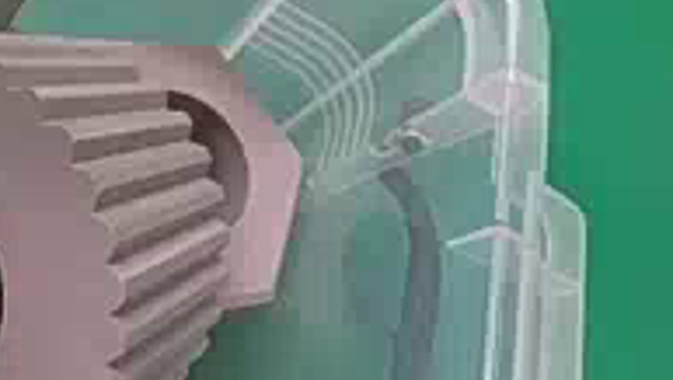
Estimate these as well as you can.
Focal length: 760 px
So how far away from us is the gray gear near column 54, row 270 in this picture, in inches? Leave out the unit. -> 5.5
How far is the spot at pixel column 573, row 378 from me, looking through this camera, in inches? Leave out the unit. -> 6.5
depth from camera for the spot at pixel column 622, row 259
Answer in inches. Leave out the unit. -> 16.5
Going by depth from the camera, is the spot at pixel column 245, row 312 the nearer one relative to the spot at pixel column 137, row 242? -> No
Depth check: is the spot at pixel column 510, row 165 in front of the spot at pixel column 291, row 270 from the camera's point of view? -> Yes
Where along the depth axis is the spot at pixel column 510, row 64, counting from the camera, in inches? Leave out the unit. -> 7.3
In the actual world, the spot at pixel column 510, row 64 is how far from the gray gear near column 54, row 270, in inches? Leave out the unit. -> 4.6
